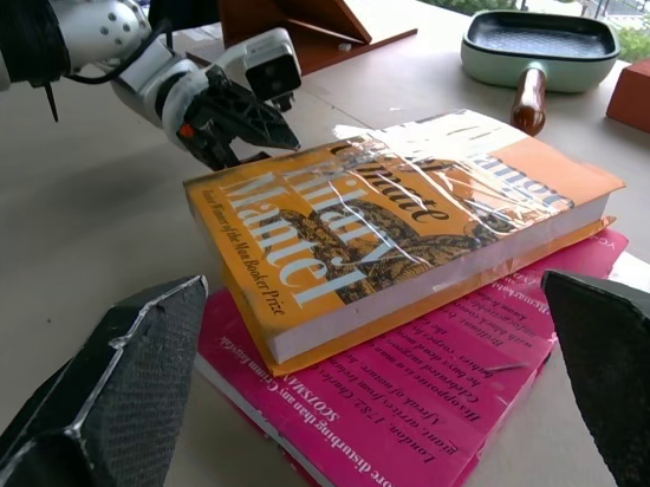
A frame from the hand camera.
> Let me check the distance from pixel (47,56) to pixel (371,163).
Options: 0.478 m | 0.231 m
0.231 m
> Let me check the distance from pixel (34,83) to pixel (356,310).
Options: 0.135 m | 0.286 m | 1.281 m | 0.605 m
0.286 m
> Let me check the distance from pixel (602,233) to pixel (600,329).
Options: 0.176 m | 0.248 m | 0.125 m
0.248 m
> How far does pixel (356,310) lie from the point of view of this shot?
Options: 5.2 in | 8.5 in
8.5 in
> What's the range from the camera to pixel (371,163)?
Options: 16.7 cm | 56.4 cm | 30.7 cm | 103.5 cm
30.7 cm
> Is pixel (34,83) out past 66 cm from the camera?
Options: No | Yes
No
